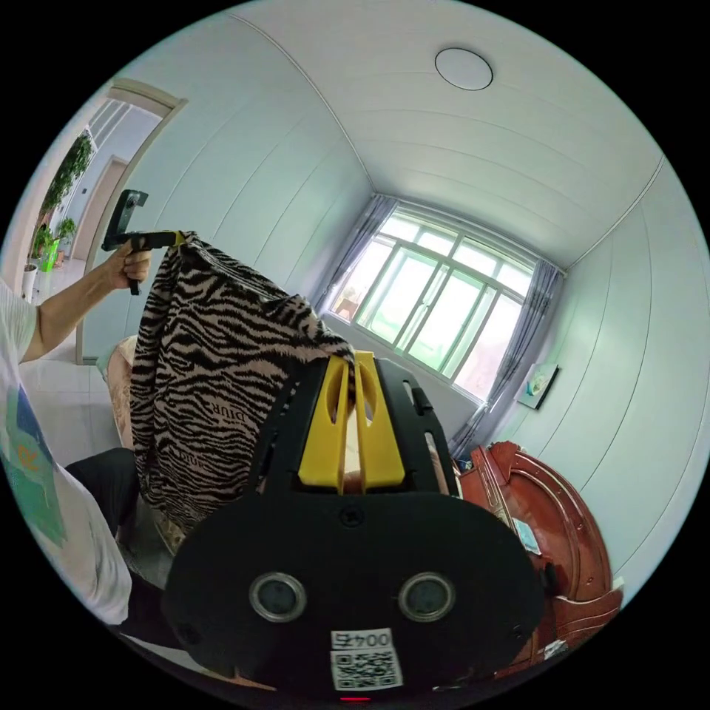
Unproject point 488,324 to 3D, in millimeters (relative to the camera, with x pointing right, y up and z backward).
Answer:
(1804, 534, -2499)

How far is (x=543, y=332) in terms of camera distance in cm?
206.5

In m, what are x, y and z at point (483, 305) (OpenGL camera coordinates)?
(1.767, 0.805, -2.540)

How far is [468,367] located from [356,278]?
2.226 m

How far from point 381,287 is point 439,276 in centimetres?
90.8

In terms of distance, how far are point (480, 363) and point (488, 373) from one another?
0.580 ft

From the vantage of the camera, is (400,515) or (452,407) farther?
(452,407)

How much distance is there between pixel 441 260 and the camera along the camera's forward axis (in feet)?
8.945

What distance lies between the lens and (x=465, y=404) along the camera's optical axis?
8.392ft

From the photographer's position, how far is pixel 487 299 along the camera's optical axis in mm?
2515

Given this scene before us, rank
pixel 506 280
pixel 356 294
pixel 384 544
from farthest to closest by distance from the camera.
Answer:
pixel 356 294, pixel 506 280, pixel 384 544

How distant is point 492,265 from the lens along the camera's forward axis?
2443 mm

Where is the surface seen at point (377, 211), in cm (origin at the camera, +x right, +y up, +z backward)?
(32.4, 250.0, -287.3)

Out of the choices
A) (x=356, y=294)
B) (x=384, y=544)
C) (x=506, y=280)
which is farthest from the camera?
(x=356, y=294)

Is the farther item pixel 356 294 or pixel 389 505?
pixel 356 294

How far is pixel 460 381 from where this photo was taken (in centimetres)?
267.4

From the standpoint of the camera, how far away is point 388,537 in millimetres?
40

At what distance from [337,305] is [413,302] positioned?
126.6 cm

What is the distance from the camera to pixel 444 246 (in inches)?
106.89

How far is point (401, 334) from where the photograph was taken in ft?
9.894

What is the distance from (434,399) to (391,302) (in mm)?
1571

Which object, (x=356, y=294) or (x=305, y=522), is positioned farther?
(x=356, y=294)

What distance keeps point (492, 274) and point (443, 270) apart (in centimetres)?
74.7
